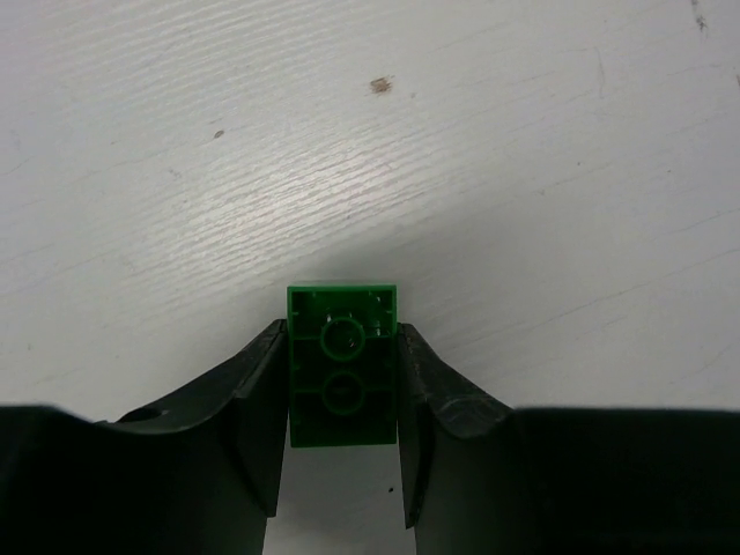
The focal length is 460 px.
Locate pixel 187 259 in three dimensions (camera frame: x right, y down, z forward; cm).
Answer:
(-5.7, -0.7, 14.9)

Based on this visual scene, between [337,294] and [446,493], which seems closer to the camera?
[446,493]

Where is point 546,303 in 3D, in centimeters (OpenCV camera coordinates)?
(6.4, 0.7, 15.7)

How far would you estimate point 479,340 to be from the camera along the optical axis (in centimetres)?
15.7

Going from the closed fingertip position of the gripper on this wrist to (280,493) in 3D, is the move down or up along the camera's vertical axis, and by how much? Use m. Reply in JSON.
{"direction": "down", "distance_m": 0.057}

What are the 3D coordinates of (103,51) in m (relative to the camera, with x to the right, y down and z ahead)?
(-0.082, -0.073, 0.143)

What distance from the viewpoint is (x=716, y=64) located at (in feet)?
0.506

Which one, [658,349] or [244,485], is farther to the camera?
[658,349]

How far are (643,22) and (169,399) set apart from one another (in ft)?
0.603

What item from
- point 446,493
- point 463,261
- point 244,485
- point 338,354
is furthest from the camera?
point 463,261

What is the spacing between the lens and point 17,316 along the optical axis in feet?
0.485

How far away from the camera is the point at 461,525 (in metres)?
0.060

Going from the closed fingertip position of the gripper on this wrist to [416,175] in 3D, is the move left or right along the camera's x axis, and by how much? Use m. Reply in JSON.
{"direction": "right", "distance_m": 0.024}

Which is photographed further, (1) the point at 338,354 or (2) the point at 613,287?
(2) the point at 613,287

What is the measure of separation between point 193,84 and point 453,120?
8.6 centimetres

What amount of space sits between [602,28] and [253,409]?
163 millimetres

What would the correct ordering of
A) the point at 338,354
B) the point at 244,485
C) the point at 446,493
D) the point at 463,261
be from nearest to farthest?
the point at 446,493 < the point at 244,485 < the point at 338,354 < the point at 463,261

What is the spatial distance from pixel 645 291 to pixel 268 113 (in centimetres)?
14.3

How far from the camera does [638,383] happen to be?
16.1cm

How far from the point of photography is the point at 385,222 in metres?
0.152

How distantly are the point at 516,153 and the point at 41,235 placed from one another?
6.27 inches

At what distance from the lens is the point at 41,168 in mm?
145

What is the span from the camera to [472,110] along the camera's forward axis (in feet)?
0.495

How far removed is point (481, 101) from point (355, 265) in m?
0.069

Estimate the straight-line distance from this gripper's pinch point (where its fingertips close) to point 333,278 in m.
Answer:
0.019

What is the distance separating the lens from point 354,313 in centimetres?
13.7

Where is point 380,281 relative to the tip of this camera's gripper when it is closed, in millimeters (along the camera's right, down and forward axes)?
(12, -17, 4)
